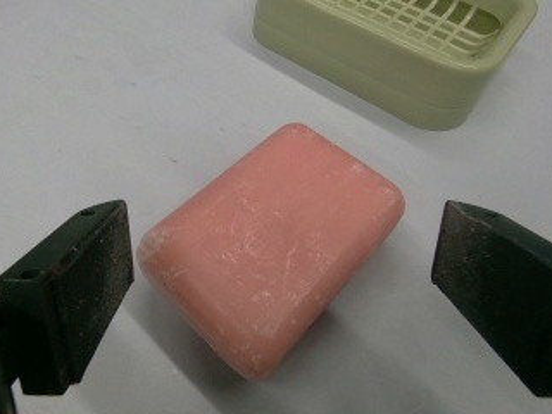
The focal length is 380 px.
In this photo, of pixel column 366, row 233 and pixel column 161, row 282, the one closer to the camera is pixel column 161, row 282.
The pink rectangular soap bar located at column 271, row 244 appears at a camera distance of 109 mm.
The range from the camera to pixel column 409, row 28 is 197 mm.
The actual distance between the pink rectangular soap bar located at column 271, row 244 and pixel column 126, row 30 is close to 164 mm.
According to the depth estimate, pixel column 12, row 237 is 133 mm from the camera.
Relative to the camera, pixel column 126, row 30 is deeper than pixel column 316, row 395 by 84 mm.
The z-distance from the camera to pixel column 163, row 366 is 116 mm.
